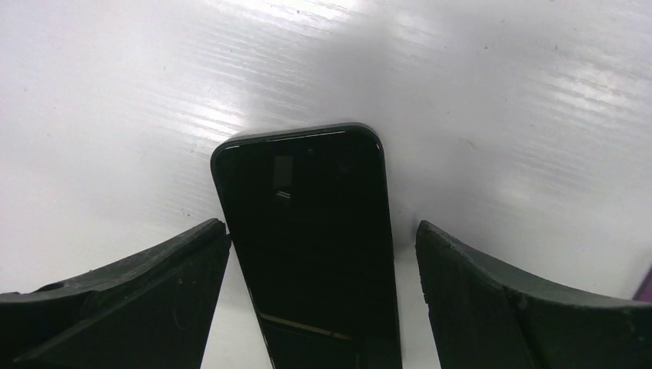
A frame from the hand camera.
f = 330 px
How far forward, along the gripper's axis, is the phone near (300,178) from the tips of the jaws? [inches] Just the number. 0.4
